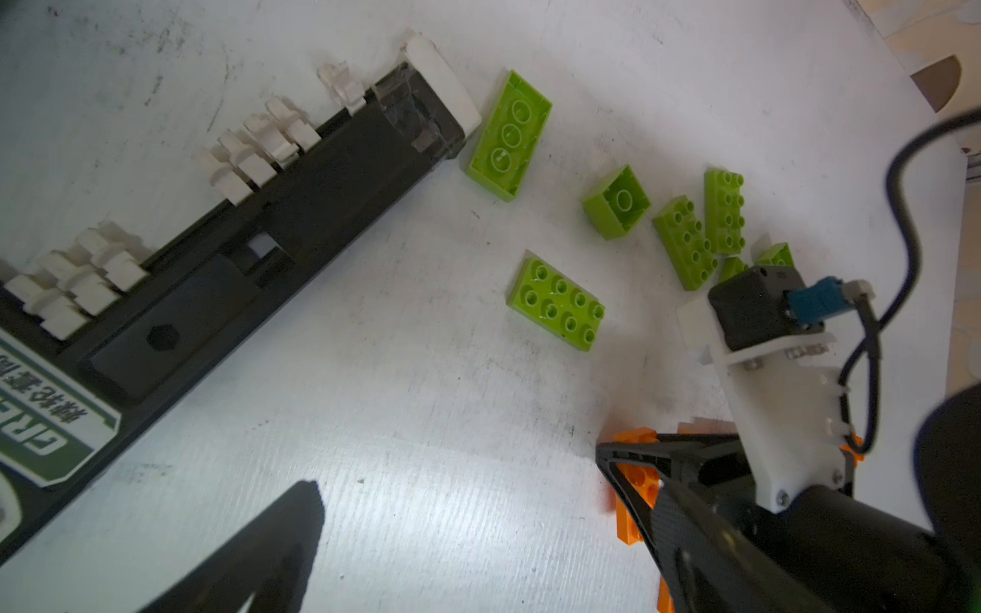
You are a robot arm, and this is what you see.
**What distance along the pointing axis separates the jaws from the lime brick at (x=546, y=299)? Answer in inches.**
4.9

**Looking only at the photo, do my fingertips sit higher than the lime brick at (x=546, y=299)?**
no

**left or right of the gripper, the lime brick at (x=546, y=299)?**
right

